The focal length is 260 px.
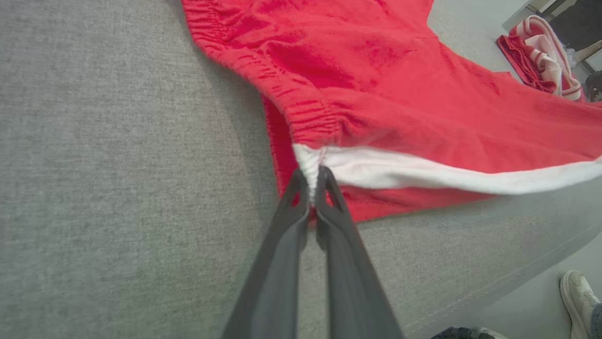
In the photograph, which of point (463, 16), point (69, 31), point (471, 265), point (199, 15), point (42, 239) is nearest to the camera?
point (42, 239)

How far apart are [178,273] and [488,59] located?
16.15 inches

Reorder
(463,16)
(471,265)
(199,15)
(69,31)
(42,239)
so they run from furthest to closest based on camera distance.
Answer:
(463,16) → (471,265) → (199,15) → (69,31) → (42,239)

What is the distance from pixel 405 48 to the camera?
211 mm

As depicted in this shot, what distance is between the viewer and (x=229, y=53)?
0.14m

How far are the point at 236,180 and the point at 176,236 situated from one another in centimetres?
3.6

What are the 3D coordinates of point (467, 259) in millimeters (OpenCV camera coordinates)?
(117, 63, 176)

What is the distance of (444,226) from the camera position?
6.90 inches

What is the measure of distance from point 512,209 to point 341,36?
0.21 metres

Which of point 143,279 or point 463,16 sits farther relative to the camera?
point 463,16

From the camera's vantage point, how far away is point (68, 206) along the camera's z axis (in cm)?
9.8

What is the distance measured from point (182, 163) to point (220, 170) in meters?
0.02

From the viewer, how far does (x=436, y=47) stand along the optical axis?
0.25 metres

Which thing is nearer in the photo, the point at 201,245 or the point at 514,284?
the point at 201,245

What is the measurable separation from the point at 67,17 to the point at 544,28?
539mm

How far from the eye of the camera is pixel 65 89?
11.0 cm

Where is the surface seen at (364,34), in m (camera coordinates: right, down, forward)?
(0.047, -0.101, 0.184)

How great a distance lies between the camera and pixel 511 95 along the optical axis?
25.9cm

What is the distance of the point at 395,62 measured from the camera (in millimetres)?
206

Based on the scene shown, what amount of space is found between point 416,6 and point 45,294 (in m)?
0.35

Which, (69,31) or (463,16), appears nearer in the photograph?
(69,31)

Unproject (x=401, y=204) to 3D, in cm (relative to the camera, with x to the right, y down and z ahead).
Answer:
(6.4, 2.2, 15.9)

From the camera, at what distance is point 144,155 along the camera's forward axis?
11.4 centimetres
